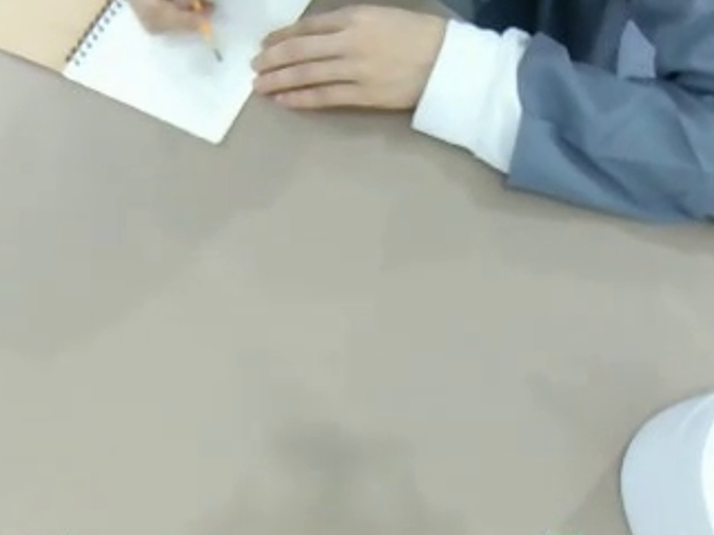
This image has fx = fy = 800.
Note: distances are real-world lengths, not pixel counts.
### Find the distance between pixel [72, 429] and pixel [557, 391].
~33.0 cm

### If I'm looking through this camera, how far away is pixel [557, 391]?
~52.6 cm

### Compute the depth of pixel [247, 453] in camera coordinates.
~51.3 cm

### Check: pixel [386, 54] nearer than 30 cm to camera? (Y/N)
N

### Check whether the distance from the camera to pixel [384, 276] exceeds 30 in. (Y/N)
N

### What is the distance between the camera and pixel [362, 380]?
~52.7 cm

